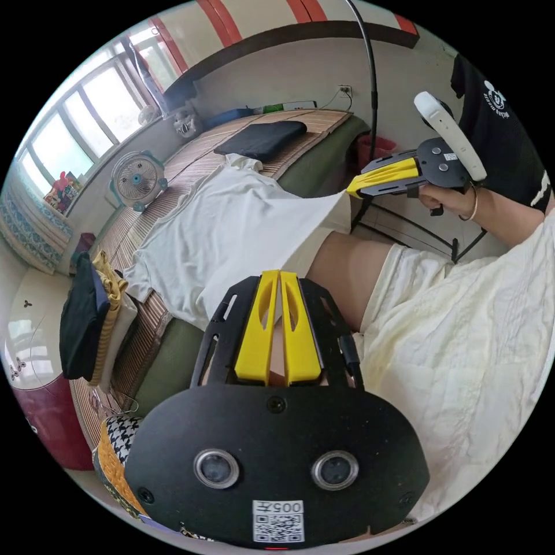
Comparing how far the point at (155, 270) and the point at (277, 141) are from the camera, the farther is the point at (277, 141).
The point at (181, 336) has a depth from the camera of 41.2 centimetres.
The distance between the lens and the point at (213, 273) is 44.3 centimetres.
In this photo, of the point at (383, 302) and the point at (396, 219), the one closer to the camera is the point at (383, 302).
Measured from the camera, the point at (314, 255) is 31.7 centimetres away.
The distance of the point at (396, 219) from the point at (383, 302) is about 120.8 centimetres.
